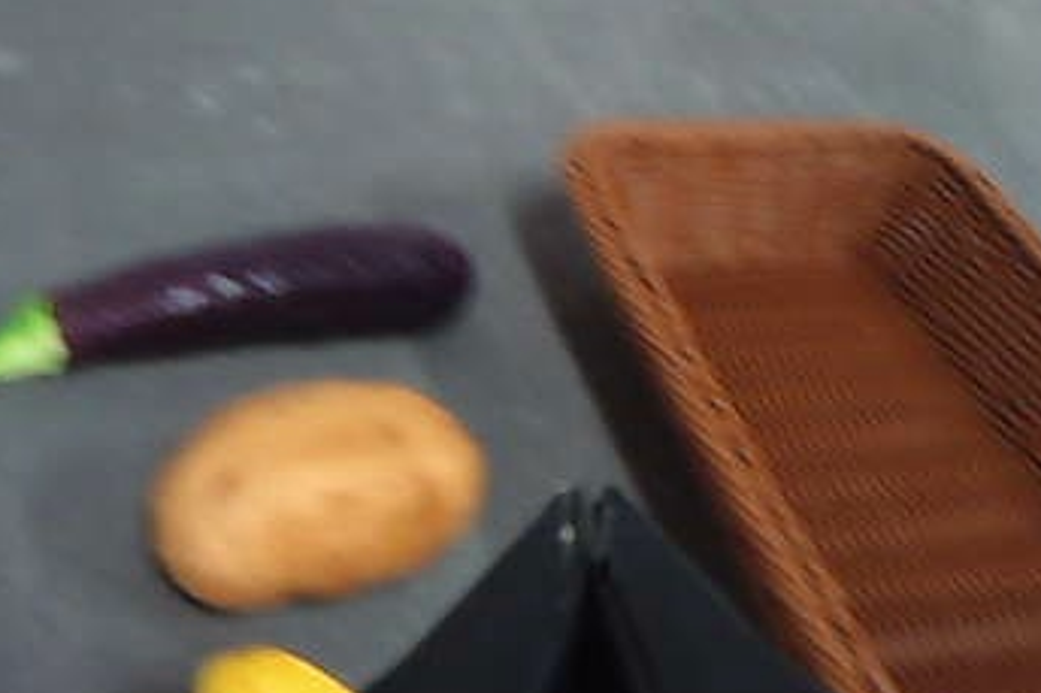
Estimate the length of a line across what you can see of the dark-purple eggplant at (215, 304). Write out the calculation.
True size ≈ 3.4 cm
Endpoints: (208, 246), (221, 345)
Size in pixels = √((221 - 208)² + (345 - 246)²) = 100 px
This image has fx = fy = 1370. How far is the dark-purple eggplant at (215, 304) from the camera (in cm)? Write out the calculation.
Depth = focal length · true size / size in pixels = 1370 · 3.4 / 100 = 46.6 cm
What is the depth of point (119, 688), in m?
0.369
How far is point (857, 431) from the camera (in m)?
0.524
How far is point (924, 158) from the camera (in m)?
0.592
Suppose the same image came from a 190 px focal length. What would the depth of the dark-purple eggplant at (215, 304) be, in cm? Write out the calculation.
Depth = focal length · true size / size in pixels = 190 · 3.4 / 100 = 6.5 cm
